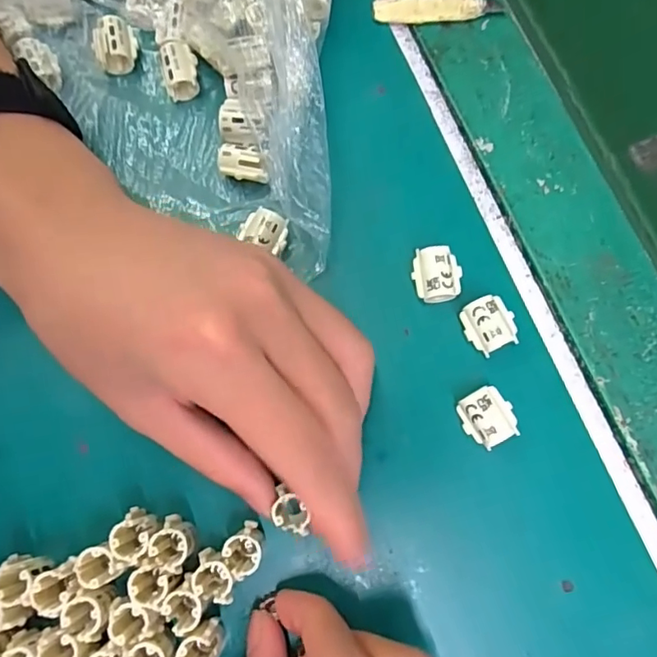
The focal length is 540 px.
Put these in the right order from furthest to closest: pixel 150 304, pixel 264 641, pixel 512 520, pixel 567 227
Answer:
pixel 567 227
pixel 512 520
pixel 264 641
pixel 150 304

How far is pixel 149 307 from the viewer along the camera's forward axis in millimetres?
159

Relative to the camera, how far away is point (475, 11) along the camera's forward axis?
0.261m

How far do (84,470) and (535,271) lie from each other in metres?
0.211

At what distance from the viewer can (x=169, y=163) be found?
0.248 metres

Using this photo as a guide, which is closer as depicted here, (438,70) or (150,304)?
(150,304)

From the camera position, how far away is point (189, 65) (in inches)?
9.73

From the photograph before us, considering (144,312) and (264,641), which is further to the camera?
(264,641)

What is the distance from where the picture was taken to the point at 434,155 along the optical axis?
25.2 centimetres

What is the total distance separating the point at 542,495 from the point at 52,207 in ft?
0.715

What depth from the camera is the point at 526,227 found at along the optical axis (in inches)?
9.55

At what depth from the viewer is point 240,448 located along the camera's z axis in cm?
20.0

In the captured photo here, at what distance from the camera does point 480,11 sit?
261mm

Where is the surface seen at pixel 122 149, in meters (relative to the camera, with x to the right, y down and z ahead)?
(-0.094, -0.082, 0.248)

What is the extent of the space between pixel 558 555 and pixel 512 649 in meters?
0.040

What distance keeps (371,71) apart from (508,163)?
79 millimetres

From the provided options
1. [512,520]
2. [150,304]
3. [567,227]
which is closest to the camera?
[150,304]

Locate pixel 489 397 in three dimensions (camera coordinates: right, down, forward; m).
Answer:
(0.064, 0.028, 0.215)

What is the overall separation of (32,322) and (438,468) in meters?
0.165

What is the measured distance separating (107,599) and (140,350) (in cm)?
10.5

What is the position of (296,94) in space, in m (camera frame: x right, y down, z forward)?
(-0.013, -0.095, 0.219)

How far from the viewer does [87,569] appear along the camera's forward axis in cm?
20.3

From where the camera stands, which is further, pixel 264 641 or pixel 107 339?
pixel 264 641
